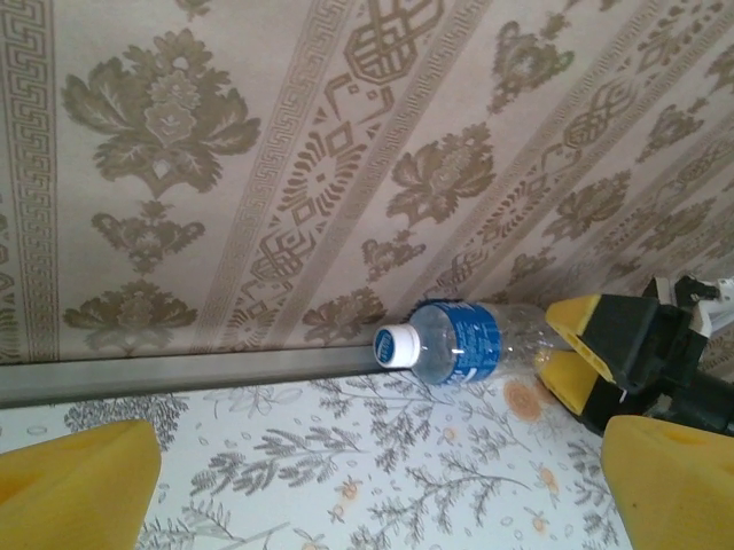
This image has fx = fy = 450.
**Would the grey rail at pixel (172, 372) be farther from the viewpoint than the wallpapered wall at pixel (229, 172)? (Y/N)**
Y

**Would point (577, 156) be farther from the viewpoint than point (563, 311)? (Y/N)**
N

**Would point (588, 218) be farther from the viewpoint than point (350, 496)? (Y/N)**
Y

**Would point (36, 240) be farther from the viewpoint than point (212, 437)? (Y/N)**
N

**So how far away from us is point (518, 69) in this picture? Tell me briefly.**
In camera coordinates, point (518, 69) has a depth of 20.4 centimetres.

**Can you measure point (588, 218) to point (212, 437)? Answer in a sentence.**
The real-world distance between point (588, 218) and point (212, 437) is approximately 30.1 centimetres.

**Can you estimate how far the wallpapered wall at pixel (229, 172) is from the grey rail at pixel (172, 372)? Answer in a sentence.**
Measured point to point, the grey rail at pixel (172, 372) and the wallpapered wall at pixel (229, 172) are 15.0 centimetres apart.

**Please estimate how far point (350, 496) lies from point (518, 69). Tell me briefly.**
The 3D distance between point (350, 496) and point (518, 69) comes to 25.5 centimetres.

